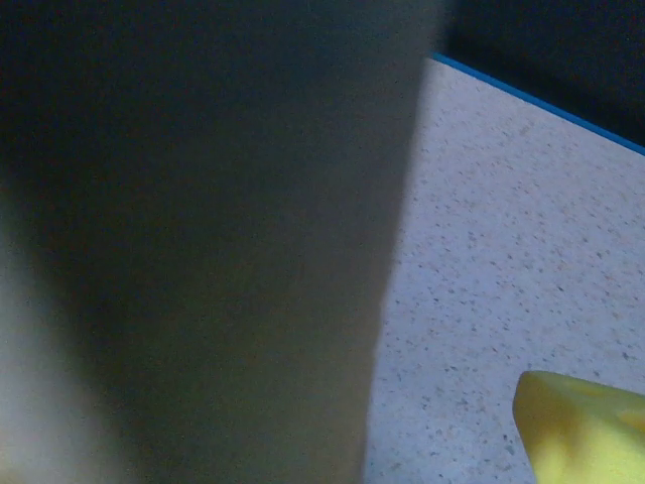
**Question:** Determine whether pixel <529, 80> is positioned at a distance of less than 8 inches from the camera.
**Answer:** no

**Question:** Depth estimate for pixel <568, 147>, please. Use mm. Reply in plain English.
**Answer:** From where the picture was taken, pixel <568, 147> is about 336 millimetres away.

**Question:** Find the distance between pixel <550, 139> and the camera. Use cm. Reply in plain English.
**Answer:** The estimated depth of pixel <550, 139> from the camera is 33.8 centimetres.

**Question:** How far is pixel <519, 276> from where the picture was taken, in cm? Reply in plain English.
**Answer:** The estimated depth of pixel <519, 276> from the camera is 28.2 centimetres.

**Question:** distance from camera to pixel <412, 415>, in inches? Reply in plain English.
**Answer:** The distance from the camera to pixel <412, 415> is 9.4 inches.

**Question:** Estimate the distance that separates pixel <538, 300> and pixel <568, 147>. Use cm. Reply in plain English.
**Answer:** In the real scene, pixel <538, 300> and pixel <568, 147> are separated by 15.0 centimetres, point to point.

